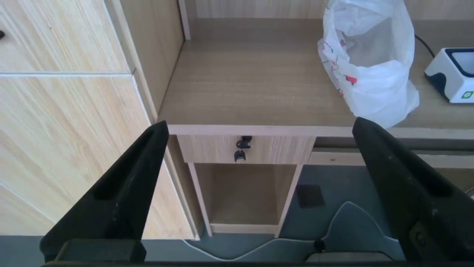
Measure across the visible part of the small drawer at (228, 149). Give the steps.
Actual size ≈ 28.7 cm
Edges: (180, 149), (311, 150)
Apparent size = sqrt((311 - 180)^2 + (150 - 149)^2) = 131 px
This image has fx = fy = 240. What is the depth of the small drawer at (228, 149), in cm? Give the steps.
Distance from the camera = focal length * actual size / apparent size = 240 * 28.7 / 131 = 52.6 cm
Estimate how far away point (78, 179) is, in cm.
59.5
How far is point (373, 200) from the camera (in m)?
1.092
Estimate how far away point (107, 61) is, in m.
0.357
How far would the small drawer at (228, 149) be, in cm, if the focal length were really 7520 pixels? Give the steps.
Distance from the camera = focal length * actual size / apparent size = 7520 * 28.7 / 131 = 1647.5 cm
